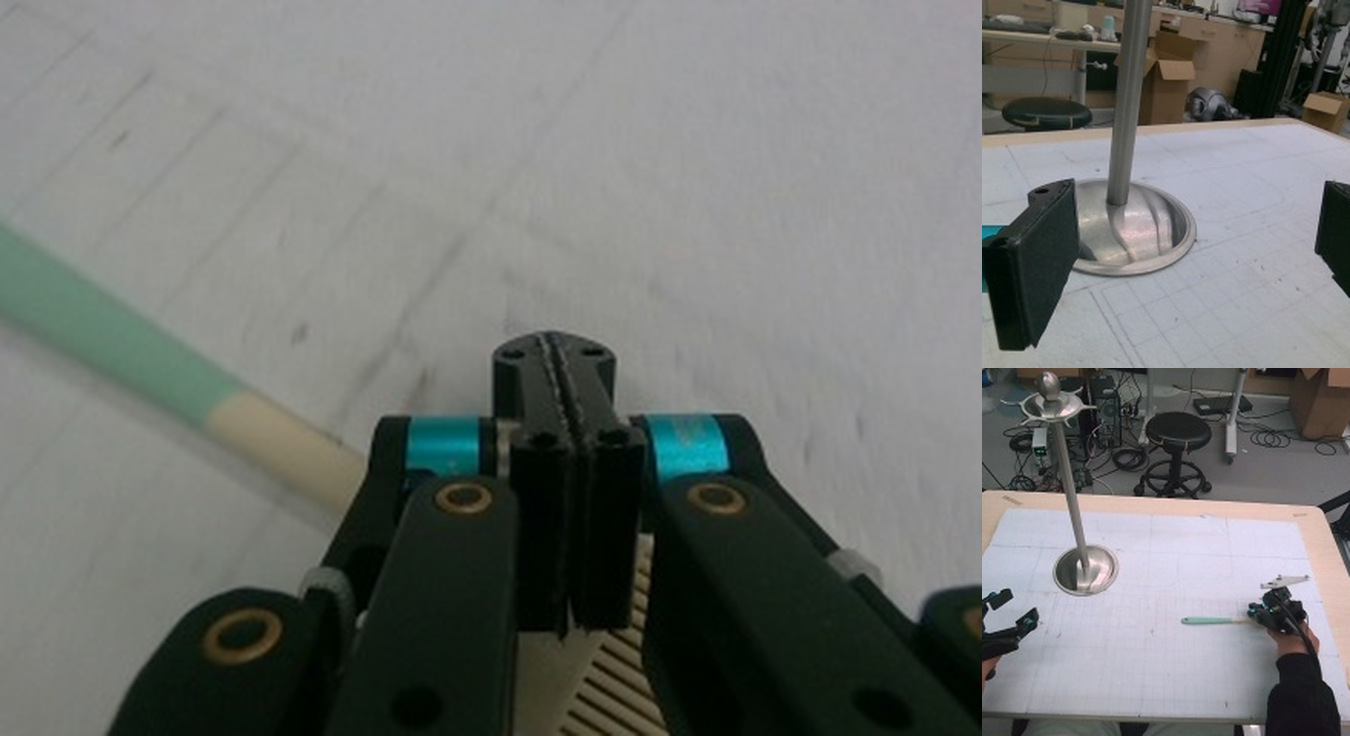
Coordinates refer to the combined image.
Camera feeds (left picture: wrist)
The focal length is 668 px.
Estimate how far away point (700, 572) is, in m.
0.061
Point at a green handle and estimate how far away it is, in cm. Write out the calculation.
Location: (13, 290)
Opposite edges: (7, 313), (44, 251)
Size in the image = √((44 − 7)² + (313 − 251)²) = 72 px
Actual size ≈ 1.4 cm
Depth = focal length × actual size / size in the image = 668 × 1.4 / 72 = 13.0 cm
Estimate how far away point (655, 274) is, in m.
0.122
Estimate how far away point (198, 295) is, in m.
0.121
